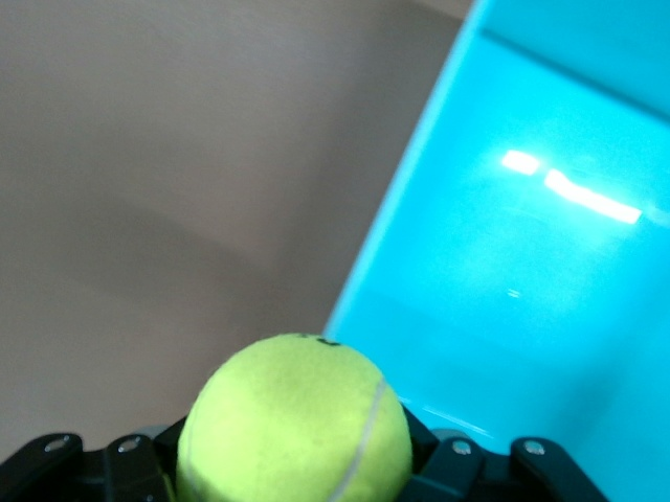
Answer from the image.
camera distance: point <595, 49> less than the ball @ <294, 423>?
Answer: no
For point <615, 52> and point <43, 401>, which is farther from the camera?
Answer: From the camera's viewpoint, the farther of point <615, 52> and point <43, 401> is point <43, 401>.
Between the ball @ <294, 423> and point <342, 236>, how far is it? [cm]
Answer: The segment joining point <342, 236> and the ball @ <294, 423> has a length of 18.3 cm.
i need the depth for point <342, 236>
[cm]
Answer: The distance from the camera to point <342, 236> is 27.7 cm.
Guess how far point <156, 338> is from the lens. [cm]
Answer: Seen from the camera, point <156, 338> lies at a depth of 29.5 cm.
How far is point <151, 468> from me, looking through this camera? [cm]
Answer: The camera is separated from point <151, 468> by 9.6 cm.
